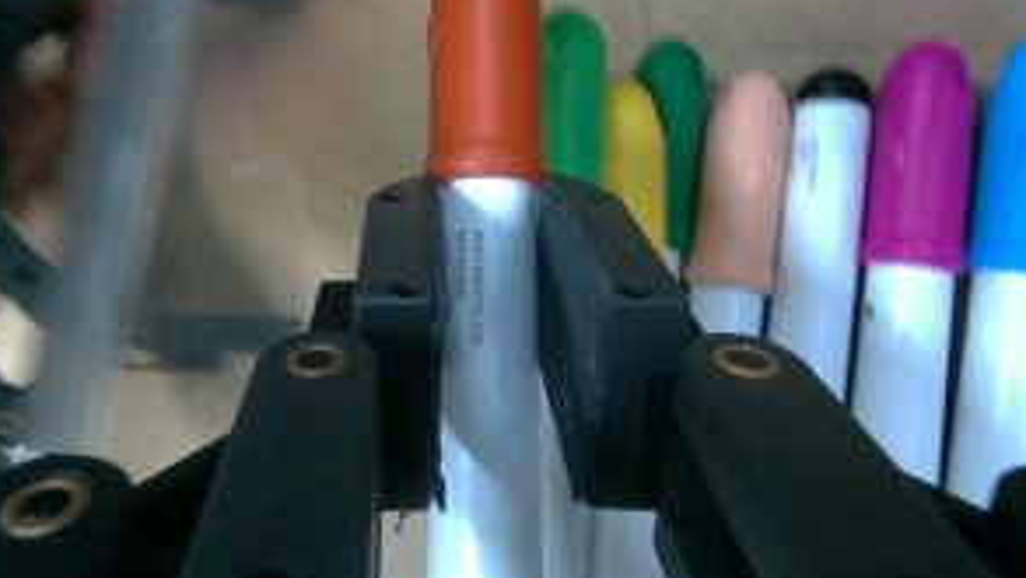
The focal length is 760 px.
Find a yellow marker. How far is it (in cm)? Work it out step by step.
Position in the image: (632, 120)
Edge pixels: (603, 165), (662, 163)
Size in pixels = √((662 - 603)² + (165 - 163)²) = 59 px
Actual size ≈ 1.2 cm
Distance from the camera = focal length · actual size / size in pixels = 760 · 1.2 / 59 = 15.5 cm
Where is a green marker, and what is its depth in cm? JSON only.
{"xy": [576, 61], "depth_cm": 16.4}
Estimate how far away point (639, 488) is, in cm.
7.9
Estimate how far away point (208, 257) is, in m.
0.22
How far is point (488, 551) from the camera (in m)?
0.09
